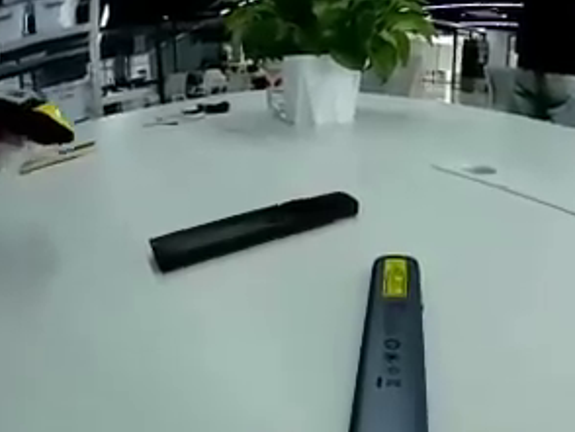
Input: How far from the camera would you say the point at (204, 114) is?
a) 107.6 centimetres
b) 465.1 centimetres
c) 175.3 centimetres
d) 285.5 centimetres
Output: a) 107.6 centimetres
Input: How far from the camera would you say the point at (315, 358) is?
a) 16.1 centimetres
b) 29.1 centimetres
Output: a) 16.1 centimetres
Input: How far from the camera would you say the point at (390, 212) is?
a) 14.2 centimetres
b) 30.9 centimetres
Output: b) 30.9 centimetres
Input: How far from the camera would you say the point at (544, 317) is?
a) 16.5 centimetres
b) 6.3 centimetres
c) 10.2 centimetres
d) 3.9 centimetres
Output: a) 16.5 centimetres
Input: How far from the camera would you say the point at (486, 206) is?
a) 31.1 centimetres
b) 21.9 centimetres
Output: a) 31.1 centimetres
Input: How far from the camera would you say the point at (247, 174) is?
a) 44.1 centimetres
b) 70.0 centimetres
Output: a) 44.1 centimetres
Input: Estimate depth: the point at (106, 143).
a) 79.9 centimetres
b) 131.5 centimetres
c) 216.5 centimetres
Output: a) 79.9 centimetres
